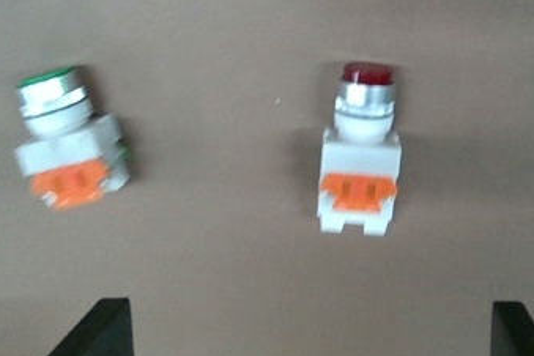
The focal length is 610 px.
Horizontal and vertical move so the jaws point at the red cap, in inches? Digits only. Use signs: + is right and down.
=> 0.6, -2.6
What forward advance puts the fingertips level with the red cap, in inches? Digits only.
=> 5.1
